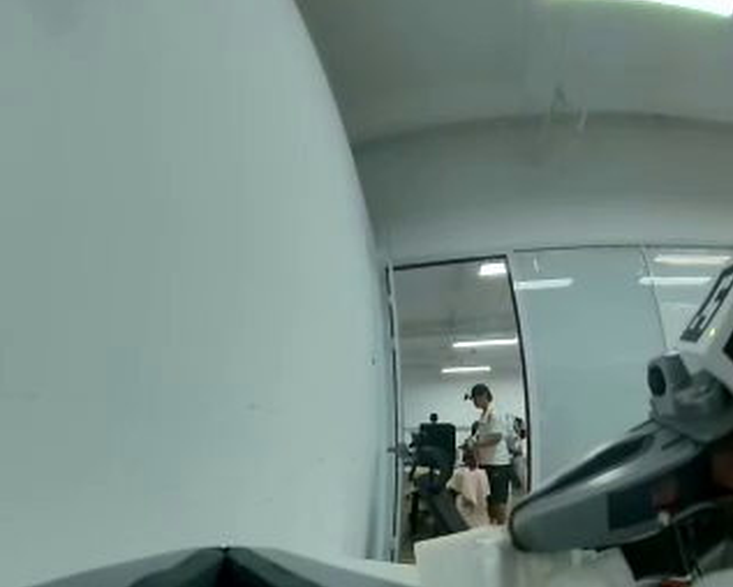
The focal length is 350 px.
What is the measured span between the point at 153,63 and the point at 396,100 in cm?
255.2

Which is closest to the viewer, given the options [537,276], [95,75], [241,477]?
[95,75]

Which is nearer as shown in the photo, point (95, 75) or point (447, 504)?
point (95, 75)

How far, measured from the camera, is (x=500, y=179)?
102.65 inches

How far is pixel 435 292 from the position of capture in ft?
9.21

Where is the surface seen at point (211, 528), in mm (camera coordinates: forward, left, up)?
(209, 107, -180)

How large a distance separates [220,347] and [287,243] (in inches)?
10.57

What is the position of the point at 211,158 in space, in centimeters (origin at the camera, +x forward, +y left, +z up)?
(31.8, 13.8, 13.8)

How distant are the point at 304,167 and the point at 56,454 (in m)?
0.70

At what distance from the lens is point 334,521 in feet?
2.00

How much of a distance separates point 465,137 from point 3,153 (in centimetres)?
298.3

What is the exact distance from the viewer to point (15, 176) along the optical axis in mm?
107

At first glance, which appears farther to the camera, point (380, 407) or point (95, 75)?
point (380, 407)

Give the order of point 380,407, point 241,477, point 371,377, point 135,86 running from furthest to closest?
point 380,407
point 371,377
point 241,477
point 135,86

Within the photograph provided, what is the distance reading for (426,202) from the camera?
8.494 ft

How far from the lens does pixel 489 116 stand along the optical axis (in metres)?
2.65

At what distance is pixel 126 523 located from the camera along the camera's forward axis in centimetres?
12.9

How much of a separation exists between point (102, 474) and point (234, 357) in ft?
0.58

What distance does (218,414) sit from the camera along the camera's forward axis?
0.826 feet

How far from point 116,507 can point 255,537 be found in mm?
204

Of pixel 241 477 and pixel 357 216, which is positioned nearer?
pixel 241 477

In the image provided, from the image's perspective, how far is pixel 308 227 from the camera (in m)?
0.66

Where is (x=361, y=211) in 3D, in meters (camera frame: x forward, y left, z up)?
(1.858, 0.014, 0.412)
